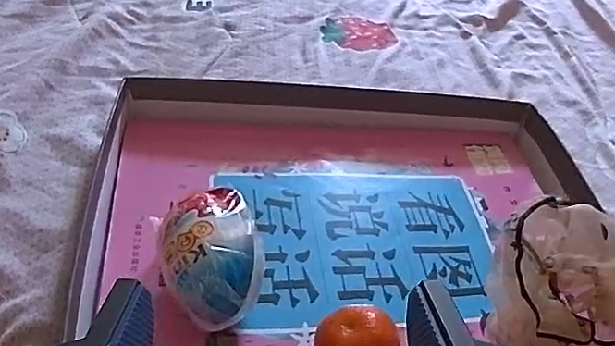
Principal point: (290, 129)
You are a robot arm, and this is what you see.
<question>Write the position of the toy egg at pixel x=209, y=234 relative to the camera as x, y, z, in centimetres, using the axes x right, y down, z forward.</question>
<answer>[-3.4, 4.0, 24.9]</answer>
